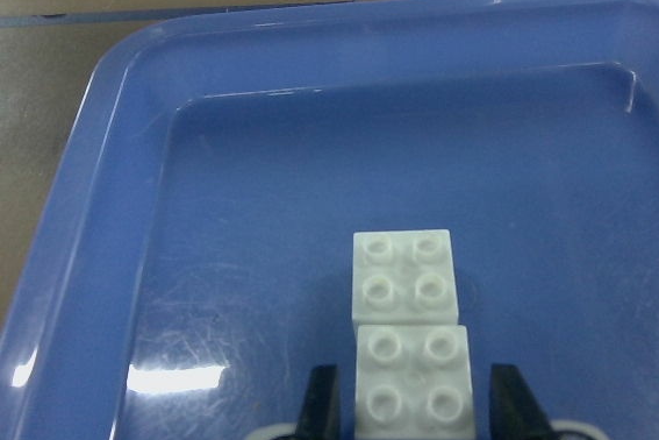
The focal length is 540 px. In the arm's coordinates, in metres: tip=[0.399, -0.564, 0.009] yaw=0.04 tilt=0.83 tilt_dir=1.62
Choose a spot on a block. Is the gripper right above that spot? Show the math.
Block: pixel (414, 387)
Where the gripper would land: (414, 396)
Offset right in the picture ≈ 0.000 m
Offset up in the picture ≈ -0.003 m
Picture right, in the arm's axes = (cos(yaw), sin(yaw)) = (cos(0.04), sin(0.04)) = (0.999, 0.040)
Picture up, in the arm's axes = (-sin(yaw), cos(yaw)) = (-0.040, 0.999)
Move = offset right × picture right + offset up × picture up = 0.000 × (0.999, 0.040) + (-0.003) × (-0.040, 0.999) = (0.000, -0.003) m
Goal = tip + move = (0.399, -0.564) + (0.000, -0.003) = (0.399, -0.567) m
Distance to move = √(0.000² + (-0.003)²) = 0.003 m
Lined up (within 0.02 m)? 0.003 < 0.02, so yes
